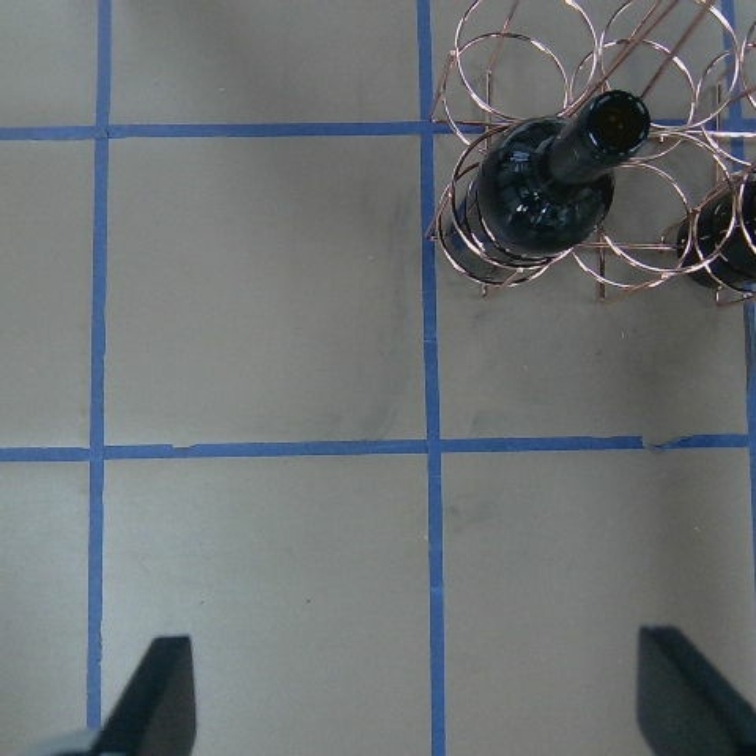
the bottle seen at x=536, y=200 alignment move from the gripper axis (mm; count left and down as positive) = (-77, -128)
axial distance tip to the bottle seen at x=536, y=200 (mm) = 216
